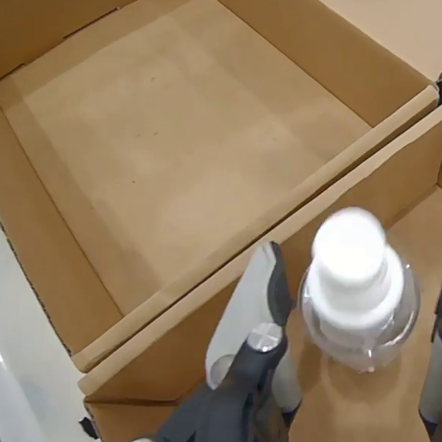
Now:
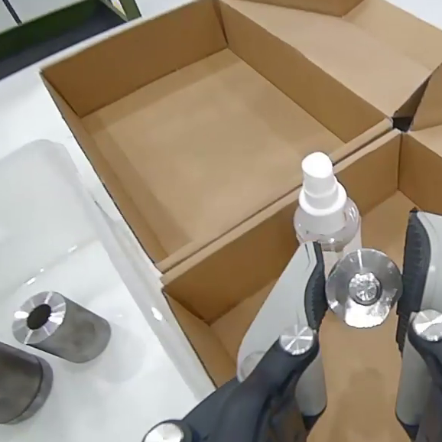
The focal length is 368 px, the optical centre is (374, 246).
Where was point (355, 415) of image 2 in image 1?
out of view
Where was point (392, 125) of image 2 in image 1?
[439, 96]
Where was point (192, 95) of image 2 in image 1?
[139, 46]
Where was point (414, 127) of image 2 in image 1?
out of view
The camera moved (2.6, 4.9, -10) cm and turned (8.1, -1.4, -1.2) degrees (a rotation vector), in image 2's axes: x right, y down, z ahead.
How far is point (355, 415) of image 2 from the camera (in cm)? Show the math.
In image 1: out of view, so can't triangulate
Estimated depth ≈ 25.2 cm
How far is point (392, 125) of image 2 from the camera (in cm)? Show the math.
In image 1: (439, 96)
Lens distortion: small
Without the rotation = (439, 96) rotated by (-8.1, 1.4, 1.2) degrees = (448, 155)
Shift in x = 448 - 392 = 56 px
Pixels from centre = 448 - 374 = 74 px
Depth = (focal length · move right - pixels from centre · move ahead) / shift = (368 · 2.6 - 74 · (-10)) / 56 = (956.8 - (-740)) / 56 = 1696.8 / 56 = 30.3 cm
